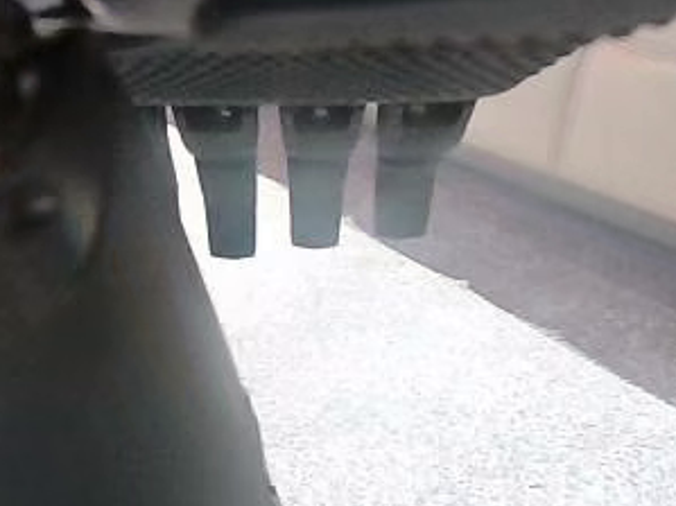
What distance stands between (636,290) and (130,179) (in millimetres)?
720

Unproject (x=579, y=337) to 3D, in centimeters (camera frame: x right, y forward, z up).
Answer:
(22.2, 66.2, -7.9)

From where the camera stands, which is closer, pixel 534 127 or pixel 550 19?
pixel 550 19

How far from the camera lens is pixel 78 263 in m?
0.058

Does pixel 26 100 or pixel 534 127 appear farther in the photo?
pixel 534 127

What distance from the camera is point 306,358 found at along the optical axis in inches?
25.99

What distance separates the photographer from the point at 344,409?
1.980ft

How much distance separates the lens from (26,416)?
0.197ft

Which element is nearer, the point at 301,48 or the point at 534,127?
the point at 301,48

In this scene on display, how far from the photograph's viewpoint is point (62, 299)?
0.192 feet

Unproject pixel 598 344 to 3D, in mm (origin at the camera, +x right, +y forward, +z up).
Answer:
(235, 655, -85)

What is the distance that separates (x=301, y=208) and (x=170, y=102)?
0.179ft

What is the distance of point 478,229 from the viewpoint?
0.819 metres

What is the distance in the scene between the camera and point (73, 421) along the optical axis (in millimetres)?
62

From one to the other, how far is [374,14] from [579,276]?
0.722 m

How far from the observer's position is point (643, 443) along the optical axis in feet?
1.836

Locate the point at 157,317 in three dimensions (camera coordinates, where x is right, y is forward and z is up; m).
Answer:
(-0.018, 0.067, -0.006)

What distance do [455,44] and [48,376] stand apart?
0.159 ft

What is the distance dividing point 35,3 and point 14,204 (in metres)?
0.016

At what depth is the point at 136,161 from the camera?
6.4cm

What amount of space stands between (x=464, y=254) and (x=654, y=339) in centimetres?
20.7
